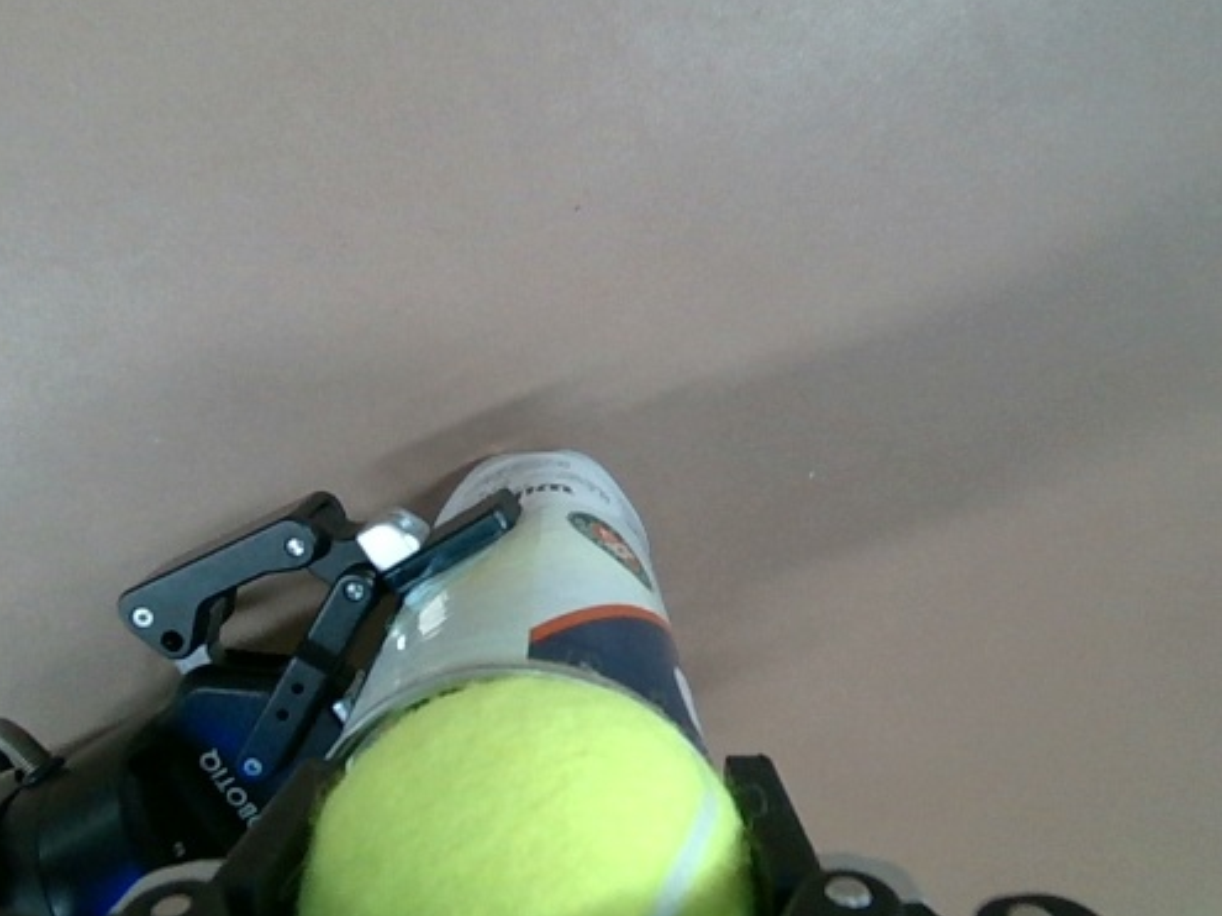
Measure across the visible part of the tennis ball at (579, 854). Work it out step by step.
Physical size ~ 5.6 cm
Endpoints: (309, 854), (746, 854)
Apparent size = 746 - 309 = 437 px
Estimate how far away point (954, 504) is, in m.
0.374
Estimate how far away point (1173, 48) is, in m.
0.334
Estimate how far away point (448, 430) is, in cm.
35.6
